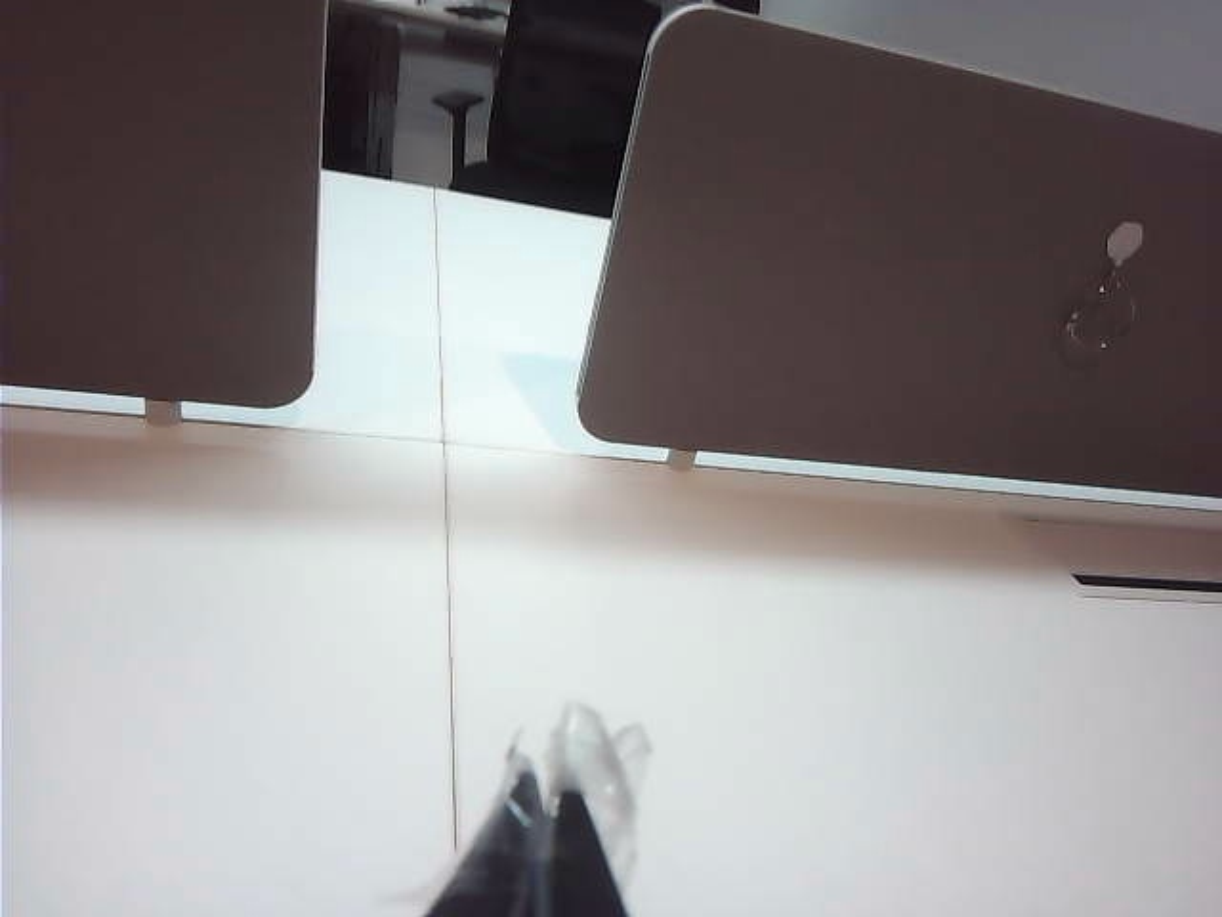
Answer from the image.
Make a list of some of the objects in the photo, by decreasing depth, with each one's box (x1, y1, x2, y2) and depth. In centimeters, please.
- black office chair: [323, 2, 401, 178], 331.8 cm
- black office chair: [433, 0, 661, 216], 270.0 cm
- brown desk divider panel: [579, 8, 1222, 497], 64.0 cm
- brown desk divider panel: [0, 0, 325, 405], 52.5 cm

